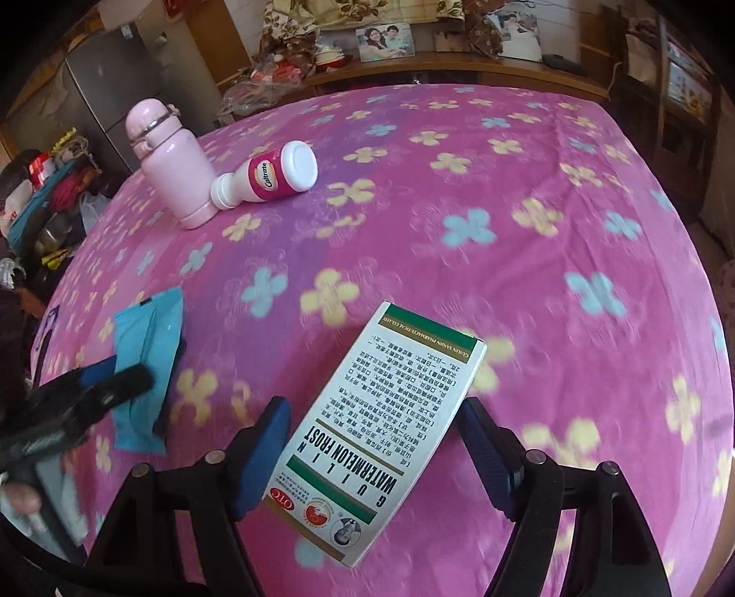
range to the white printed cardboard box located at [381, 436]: 10 cm
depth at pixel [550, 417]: 11 cm
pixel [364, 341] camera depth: 12 cm
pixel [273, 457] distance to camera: 9 cm
